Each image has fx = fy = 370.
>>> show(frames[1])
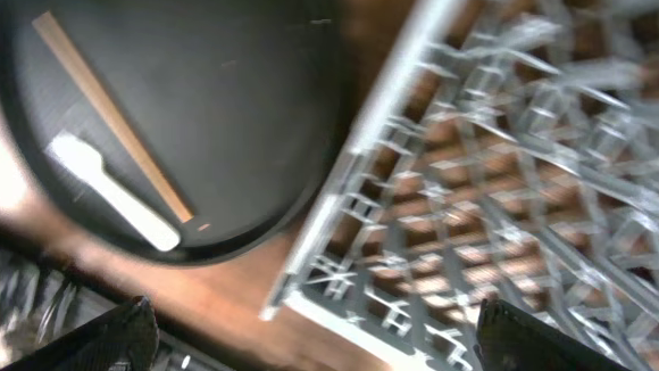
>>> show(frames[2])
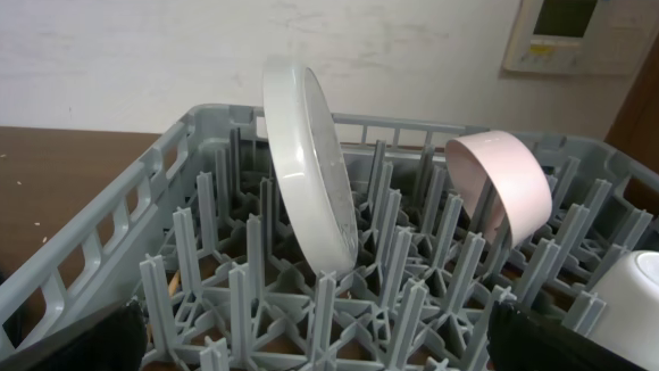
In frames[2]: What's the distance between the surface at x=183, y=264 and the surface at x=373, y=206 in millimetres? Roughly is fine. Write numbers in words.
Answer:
Two hundred millimetres.
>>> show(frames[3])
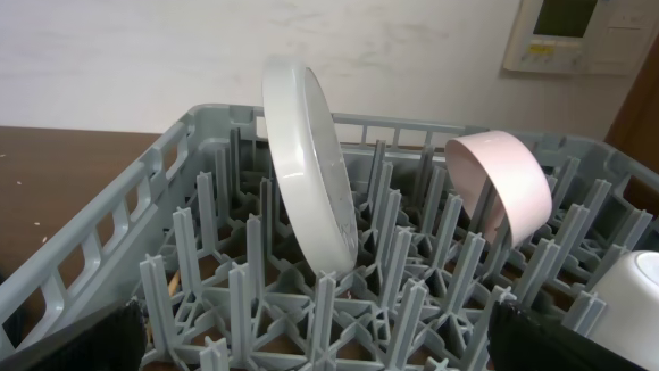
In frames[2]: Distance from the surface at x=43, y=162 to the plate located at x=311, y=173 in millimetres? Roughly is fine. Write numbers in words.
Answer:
Four hundred sixty-two millimetres.
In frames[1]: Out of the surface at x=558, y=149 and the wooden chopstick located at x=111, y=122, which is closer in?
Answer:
The surface at x=558, y=149.
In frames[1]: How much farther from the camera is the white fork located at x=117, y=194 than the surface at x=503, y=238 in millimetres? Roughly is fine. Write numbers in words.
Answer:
Sixty-four millimetres.
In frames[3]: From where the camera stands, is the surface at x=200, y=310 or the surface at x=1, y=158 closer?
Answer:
The surface at x=200, y=310.
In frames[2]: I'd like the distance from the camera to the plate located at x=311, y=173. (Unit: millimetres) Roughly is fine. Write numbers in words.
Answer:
Two hundred twenty-one millimetres.
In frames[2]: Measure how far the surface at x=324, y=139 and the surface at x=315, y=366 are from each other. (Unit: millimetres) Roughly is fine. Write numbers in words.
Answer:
One hundred sixty millimetres.
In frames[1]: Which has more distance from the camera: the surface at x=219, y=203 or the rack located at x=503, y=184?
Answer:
The surface at x=219, y=203.
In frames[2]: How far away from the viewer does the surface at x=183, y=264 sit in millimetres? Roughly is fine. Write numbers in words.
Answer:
Two hundred seventy-nine millimetres.
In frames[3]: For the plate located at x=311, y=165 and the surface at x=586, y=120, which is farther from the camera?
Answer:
The surface at x=586, y=120.
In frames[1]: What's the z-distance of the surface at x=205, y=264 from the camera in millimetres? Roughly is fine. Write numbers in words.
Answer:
Three hundred sixty-eight millimetres.
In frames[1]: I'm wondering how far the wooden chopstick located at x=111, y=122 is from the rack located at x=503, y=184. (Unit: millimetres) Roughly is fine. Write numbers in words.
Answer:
Three hundred seventy-three millimetres.
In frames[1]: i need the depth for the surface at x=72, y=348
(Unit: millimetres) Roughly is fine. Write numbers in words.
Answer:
Sixty-four millimetres.
